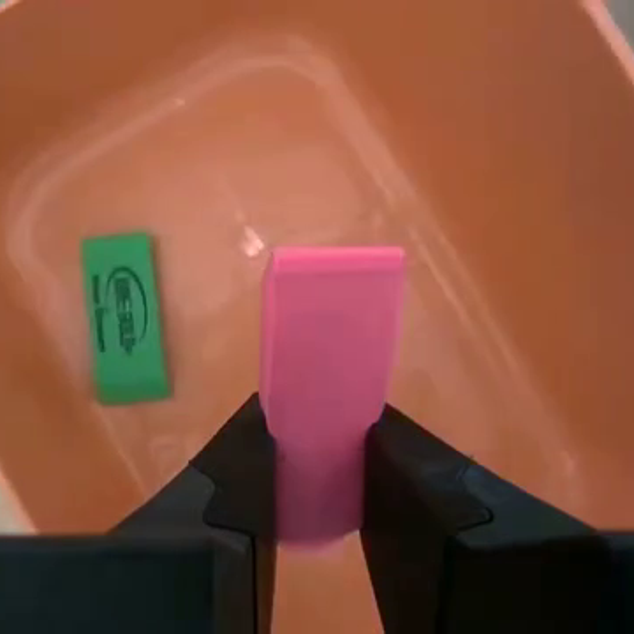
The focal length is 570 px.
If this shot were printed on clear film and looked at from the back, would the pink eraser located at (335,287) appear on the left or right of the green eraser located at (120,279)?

left

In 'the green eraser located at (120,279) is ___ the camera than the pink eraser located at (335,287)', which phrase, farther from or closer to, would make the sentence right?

farther from

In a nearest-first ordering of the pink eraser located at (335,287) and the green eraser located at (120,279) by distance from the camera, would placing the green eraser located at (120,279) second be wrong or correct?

correct

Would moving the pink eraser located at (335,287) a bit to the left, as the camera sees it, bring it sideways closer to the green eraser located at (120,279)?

yes

